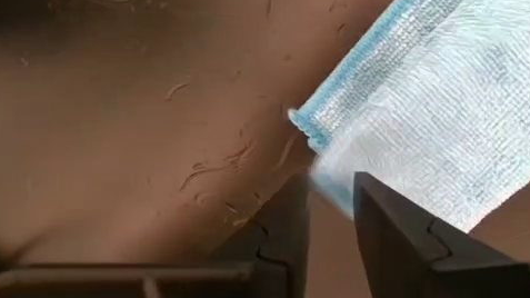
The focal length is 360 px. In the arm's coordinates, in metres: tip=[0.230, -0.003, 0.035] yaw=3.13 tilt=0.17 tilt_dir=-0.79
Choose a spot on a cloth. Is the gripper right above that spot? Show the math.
Cloth: at (500, 61)
Where the gripper would land: (337, 144)
Offset right in the picture ≈ 0.056 m
Offset up in the picture ≈ 0.038 m
Picture right, in the arm's axes = (cos(yaw), sin(yaw)) = (cos(3.13), sin(3.13)) = (-1.000, 0.012)
Picture up, in the arm's axes = (-sin(yaw), cos(yaw)) = (-0.012, -1.000)
Move = offset right · picture right + offset up · picture up = 0.056 · (-1.000, 0.012) + 0.038 · (-0.012, -1.000) = (-0.056, -0.037) m
Target = tip + move = (0.230, -0.003) + (-0.056, -0.037) = (0.174, -0.040) m
Length of the move = √((-0.056)² + (-0.037)²) = 0.067 m
Lined up (within 0.02 m)? 0.067 ≥ 0.02, so no
